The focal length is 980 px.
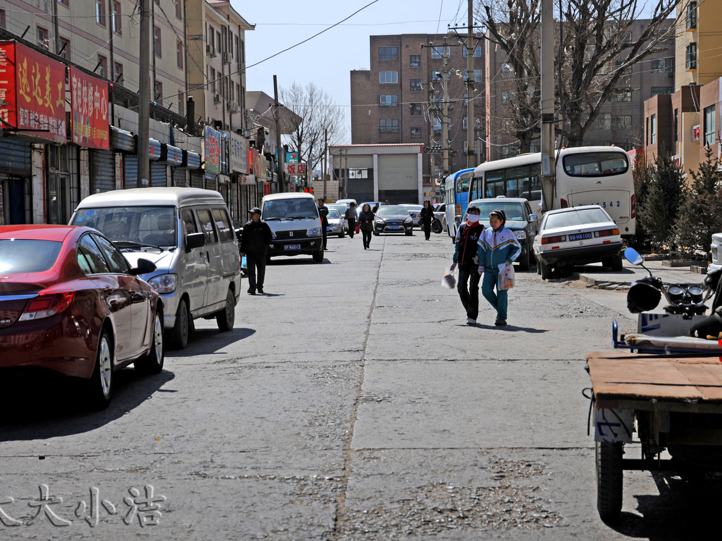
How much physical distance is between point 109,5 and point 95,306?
28.6 metres

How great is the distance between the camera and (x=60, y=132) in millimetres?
23429

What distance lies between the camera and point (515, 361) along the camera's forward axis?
9.83 metres

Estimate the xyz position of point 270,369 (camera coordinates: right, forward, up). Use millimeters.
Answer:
(-878, 9539, -968)

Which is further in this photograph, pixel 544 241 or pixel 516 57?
pixel 516 57

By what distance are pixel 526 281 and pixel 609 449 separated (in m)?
17.0

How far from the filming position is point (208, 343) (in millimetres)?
12110

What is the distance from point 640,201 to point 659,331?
26.4 metres

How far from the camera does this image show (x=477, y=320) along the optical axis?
44.4ft

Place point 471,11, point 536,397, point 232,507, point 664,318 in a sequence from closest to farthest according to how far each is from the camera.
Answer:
point 232,507, point 664,318, point 536,397, point 471,11

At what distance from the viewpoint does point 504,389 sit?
325 inches

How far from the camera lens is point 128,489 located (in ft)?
17.7

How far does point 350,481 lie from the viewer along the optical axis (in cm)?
546

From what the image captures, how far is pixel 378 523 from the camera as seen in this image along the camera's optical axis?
4726 millimetres

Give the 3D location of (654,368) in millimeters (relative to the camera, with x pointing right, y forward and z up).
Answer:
(1422, 4716, -474)

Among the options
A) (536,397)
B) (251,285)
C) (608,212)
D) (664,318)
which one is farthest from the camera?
(608,212)

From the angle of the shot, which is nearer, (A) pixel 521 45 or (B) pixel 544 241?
(B) pixel 544 241

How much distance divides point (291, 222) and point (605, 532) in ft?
81.4

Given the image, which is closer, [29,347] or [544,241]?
[29,347]

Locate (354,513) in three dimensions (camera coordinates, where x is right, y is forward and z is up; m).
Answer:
(-0.03, 4.88, -1.21)

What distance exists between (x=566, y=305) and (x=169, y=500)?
11.4 m

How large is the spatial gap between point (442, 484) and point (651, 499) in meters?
1.13

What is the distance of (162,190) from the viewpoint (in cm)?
1265
